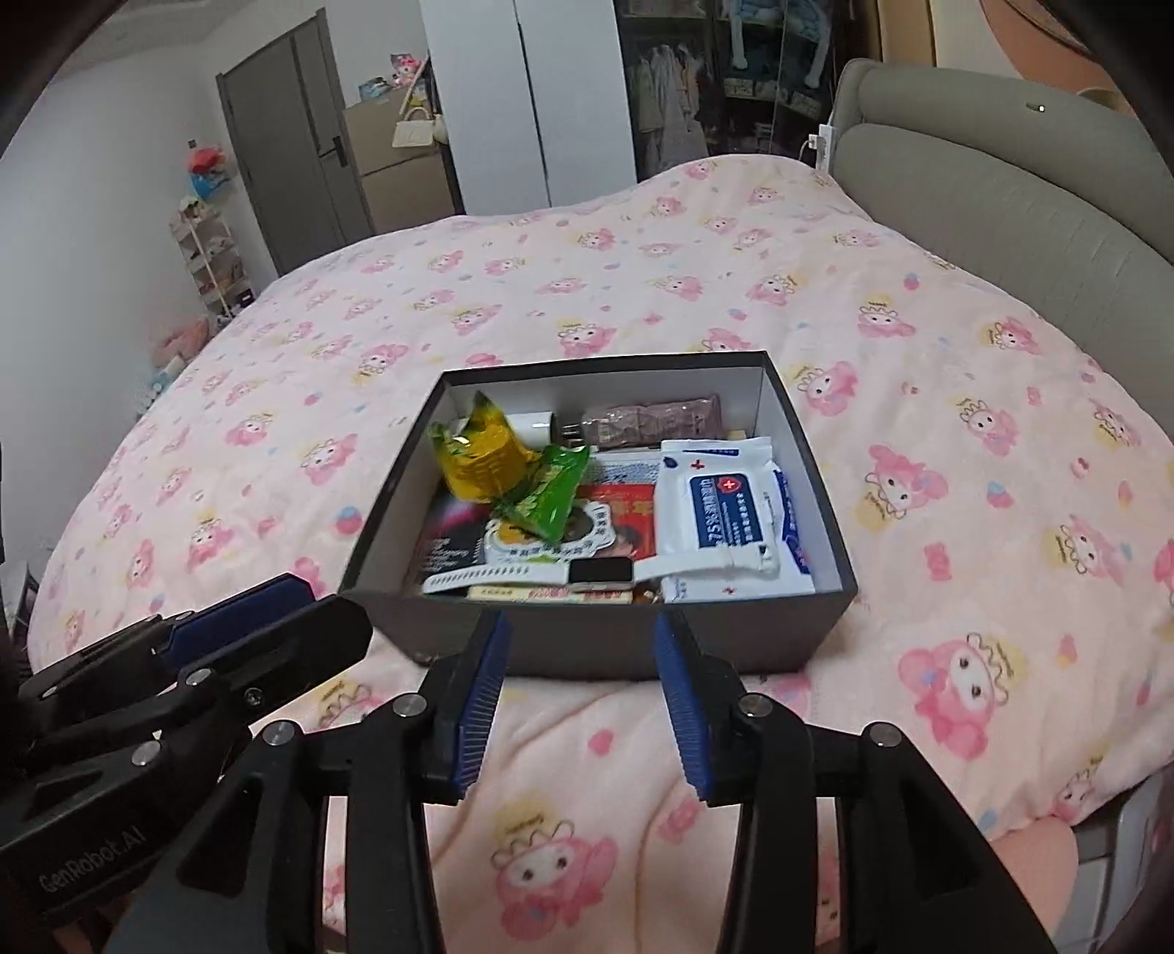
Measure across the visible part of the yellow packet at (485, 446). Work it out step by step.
Physical size ≈ 6.5 cm
Endpoints: (444, 478), (511, 428)
Size in the image = √((511 - 444)² + (478 - 428)²) = 84 px
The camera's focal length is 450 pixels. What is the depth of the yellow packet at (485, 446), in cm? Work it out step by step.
Distance from the camera = focal length · physical size / size in the image = 450 · 6.5 / 84 = 34.8 cm
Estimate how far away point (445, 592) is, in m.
0.309
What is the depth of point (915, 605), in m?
0.244
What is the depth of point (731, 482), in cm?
31.7
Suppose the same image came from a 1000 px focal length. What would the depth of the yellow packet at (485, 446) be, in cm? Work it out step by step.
Distance from the camera = focal length · physical size / size in the image = 1000 · 6.5 / 84 = 77.4 cm
